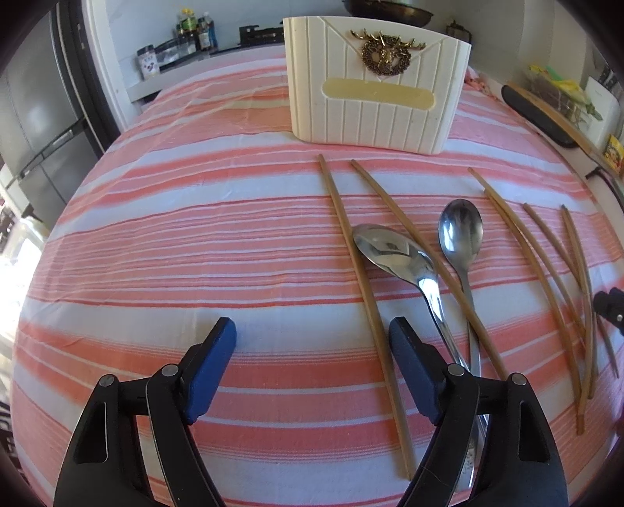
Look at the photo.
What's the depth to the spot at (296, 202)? 16.4cm
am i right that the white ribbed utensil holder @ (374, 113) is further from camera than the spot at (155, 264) yep
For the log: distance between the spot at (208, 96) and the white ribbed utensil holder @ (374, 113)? 32.3cm
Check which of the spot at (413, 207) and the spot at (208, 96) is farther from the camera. the spot at (208, 96)
